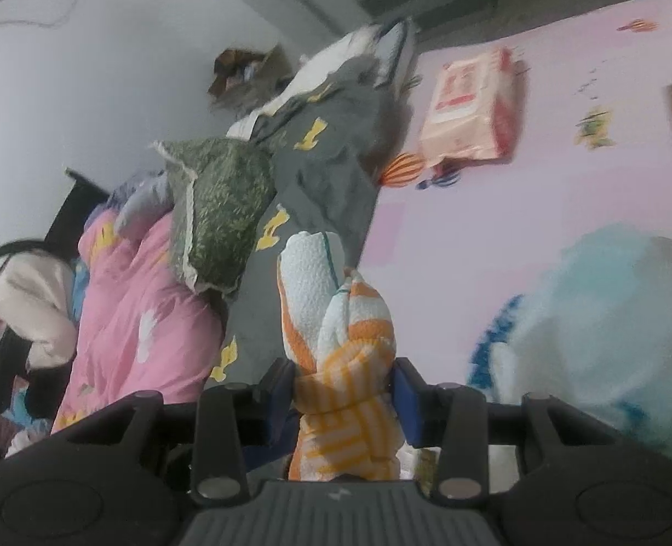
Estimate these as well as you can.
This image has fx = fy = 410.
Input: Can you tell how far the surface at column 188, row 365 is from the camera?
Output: 570mm.
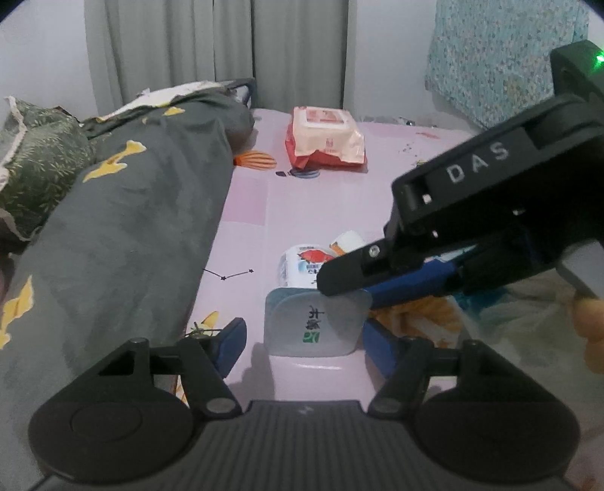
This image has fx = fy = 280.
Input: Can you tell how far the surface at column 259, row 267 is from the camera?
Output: 242mm.
